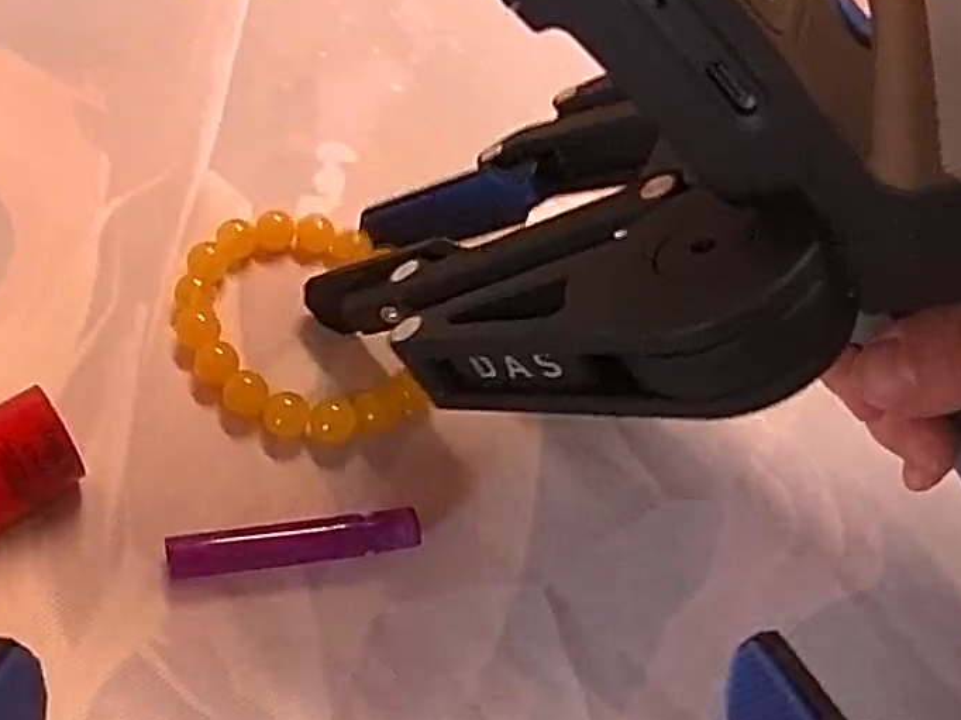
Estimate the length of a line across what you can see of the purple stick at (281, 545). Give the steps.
Physical size ≈ 5.9 cm
Opposite edges: (167, 560), (420, 527)
Apparent size = √((420 − 167)² + (560 − 527)²) = 255 px
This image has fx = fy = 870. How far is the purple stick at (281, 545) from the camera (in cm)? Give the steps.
Distance from the camera = focal length × physical size / apparent size = 870 × 5.9 / 255 = 20.1 cm
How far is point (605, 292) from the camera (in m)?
0.13
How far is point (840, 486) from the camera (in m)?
0.24
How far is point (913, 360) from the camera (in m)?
0.12
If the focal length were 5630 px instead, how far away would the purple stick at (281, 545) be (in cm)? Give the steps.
Distance from the camera = focal length × physical size / apparent size = 5630 × 5.9 / 255 = 130.3 cm
